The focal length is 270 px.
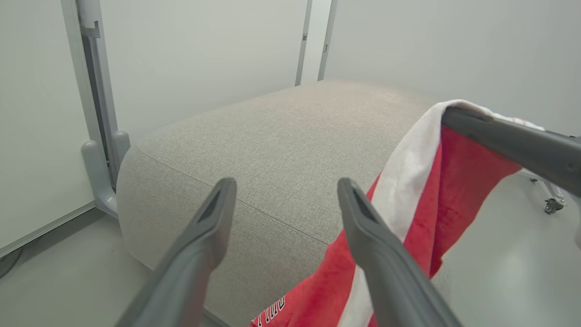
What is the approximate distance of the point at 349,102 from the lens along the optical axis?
0.703 metres

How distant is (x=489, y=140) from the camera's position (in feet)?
0.451

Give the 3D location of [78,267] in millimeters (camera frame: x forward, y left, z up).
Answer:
(607, 493, -243)

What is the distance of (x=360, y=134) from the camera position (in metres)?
0.522

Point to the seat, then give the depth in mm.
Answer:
(274, 137), 472 mm

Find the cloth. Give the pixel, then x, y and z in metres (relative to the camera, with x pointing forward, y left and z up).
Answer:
[417,197], at (0.153, -0.074, -0.020)

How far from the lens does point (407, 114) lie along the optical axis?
0.706m

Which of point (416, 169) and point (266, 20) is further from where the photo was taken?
point (266, 20)

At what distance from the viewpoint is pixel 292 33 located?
49.67 inches

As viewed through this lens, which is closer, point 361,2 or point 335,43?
point 361,2

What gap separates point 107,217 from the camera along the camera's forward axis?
0.753 metres

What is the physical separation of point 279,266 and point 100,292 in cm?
48.8

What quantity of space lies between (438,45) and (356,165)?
99.5 centimetres

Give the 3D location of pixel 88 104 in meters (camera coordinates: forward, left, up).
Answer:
(0.608, 0.462, 0.136)

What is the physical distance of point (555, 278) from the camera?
754 mm

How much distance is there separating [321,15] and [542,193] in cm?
136.8

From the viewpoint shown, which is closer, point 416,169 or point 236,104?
point 416,169

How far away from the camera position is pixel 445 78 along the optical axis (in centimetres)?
114.1

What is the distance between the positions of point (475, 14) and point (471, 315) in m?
1.066
